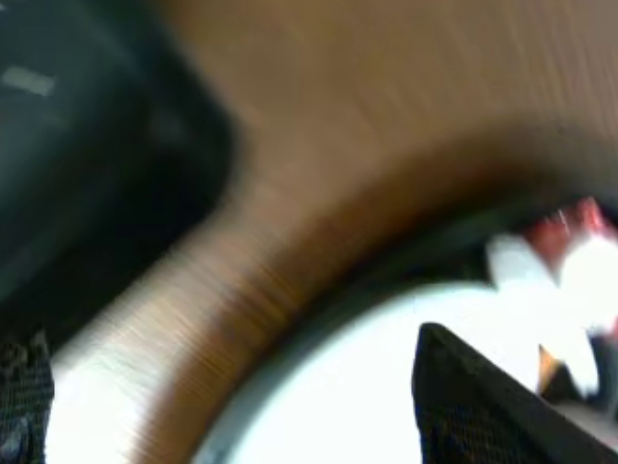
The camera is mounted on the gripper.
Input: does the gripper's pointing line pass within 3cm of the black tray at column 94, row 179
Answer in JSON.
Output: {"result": false}
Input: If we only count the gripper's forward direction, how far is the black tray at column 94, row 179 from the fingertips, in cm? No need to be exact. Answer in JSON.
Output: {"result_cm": 10}
